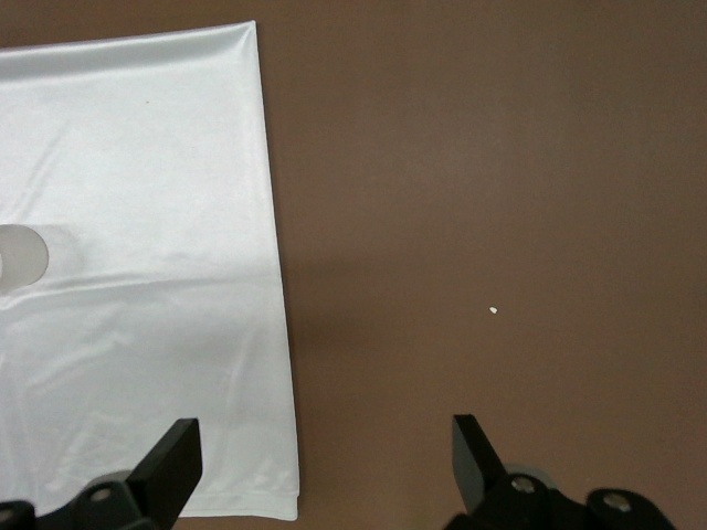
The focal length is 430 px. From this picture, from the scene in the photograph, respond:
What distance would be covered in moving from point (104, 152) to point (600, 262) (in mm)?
698

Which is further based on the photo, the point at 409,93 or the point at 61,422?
the point at 61,422

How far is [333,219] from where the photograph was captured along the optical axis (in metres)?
0.59

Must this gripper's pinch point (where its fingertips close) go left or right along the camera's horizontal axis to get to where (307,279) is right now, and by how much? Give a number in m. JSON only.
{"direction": "left", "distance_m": 0.057}

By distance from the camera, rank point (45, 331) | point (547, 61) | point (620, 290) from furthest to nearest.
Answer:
point (45, 331)
point (620, 290)
point (547, 61)

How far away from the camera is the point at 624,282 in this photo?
1.907 ft

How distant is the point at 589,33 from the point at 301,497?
30.03 inches

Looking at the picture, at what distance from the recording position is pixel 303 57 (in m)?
0.56

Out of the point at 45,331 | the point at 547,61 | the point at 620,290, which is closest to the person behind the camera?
the point at 547,61

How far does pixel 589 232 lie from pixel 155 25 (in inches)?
25.24

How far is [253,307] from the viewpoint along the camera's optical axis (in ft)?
2.00

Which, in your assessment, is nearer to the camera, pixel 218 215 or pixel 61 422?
pixel 218 215

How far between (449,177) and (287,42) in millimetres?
276

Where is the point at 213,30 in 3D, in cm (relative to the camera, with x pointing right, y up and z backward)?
(-18.6, 30.9, -55.4)

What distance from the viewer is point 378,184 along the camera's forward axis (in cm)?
57.7

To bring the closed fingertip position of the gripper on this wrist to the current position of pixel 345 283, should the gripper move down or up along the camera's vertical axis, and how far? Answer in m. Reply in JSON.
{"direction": "up", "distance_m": 0.037}

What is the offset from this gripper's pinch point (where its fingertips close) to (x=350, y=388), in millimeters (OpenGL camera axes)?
(3, -117, -458)

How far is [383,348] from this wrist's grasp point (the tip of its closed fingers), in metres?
0.45

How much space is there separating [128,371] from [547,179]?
0.66 meters

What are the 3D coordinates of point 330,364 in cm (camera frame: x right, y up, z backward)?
(-3.7, -14.2, -61.8)

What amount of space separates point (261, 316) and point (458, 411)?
1.042 feet

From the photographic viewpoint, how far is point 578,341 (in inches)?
23.47

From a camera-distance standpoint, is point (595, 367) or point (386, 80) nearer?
point (386, 80)

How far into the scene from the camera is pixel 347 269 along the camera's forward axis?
59.6 cm

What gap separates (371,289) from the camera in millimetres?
599

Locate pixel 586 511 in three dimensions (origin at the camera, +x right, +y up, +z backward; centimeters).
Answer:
(5.4, -5.8, -10.0)

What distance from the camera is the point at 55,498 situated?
2.203 ft
